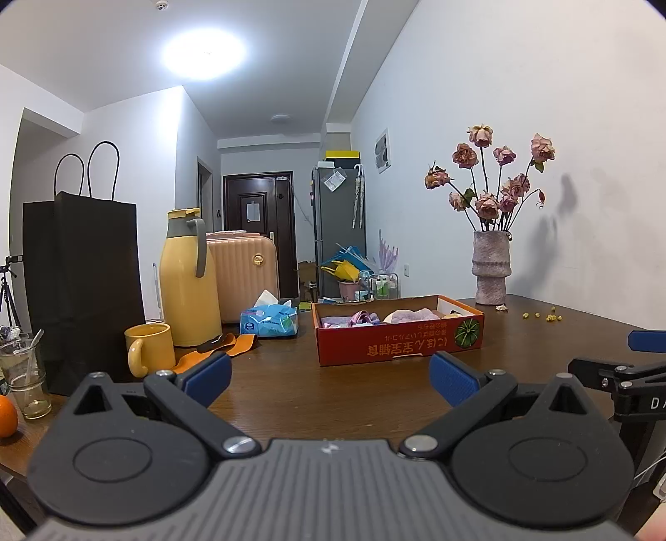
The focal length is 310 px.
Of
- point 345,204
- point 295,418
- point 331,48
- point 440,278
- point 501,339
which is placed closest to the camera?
point 295,418

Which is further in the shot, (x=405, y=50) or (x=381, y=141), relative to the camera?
(x=381, y=141)

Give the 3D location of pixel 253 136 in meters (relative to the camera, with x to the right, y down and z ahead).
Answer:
(-1.258, -2.280, 4.531)

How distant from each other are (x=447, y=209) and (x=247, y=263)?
123.5cm

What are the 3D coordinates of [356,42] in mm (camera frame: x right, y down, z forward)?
(199, -1909, 1988)

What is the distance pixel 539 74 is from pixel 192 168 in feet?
11.618

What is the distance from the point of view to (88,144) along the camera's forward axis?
8.039ft

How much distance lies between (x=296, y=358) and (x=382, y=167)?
2.439 m

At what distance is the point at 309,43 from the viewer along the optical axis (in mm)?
2158

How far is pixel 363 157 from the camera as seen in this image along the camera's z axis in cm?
331.0

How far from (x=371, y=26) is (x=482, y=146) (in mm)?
1785

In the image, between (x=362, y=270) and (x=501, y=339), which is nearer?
(x=501, y=339)

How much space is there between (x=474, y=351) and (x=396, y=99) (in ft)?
7.382

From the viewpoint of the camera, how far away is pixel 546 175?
834 mm

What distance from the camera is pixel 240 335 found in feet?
2.226

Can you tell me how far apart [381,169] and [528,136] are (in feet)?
6.265

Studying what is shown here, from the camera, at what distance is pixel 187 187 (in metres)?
3.130

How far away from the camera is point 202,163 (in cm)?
365.4

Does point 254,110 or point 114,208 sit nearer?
point 114,208

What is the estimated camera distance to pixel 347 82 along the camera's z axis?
8.964ft

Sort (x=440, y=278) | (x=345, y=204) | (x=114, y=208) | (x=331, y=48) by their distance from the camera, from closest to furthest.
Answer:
(x=114, y=208)
(x=440, y=278)
(x=331, y=48)
(x=345, y=204)

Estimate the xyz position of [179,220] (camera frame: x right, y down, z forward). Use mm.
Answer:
(-342, -129, 630)

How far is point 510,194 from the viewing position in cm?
77.8
